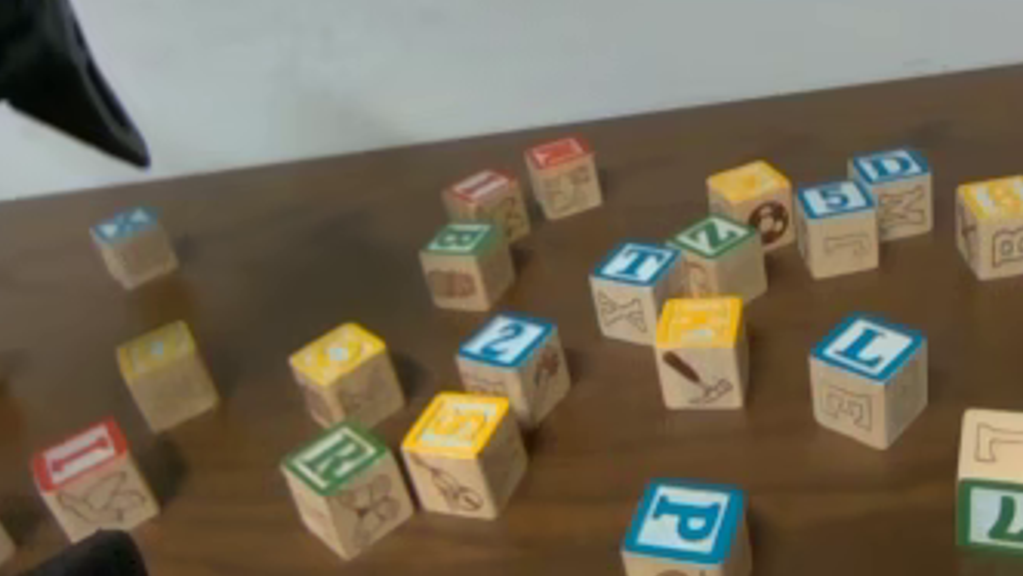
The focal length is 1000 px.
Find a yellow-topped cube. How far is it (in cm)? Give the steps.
Pixel: (460, 445)
Edge pixels: (405, 454), (525, 454)
Size in pixels = 525 - 405 = 120 px
Real size: about 4.1 cm
Distance from the camera = focal length * real size / size in pixels = 1000 * 4.1 / 120 = 34.2 cm
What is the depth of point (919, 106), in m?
0.57
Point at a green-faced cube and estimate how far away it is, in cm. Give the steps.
Pixel: (343, 475)
Edge pixels: (314, 438), (381, 538)
Size in pixels = sqrt((381 - 314)^2 + (538 - 438)^2) = 120 px
Real size: about 4.1 cm
Distance from the camera = focal length * real size / size in pixels = 1000 * 4.1 / 120 = 34.2 cm
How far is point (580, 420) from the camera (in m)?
0.38
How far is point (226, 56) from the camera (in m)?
0.61
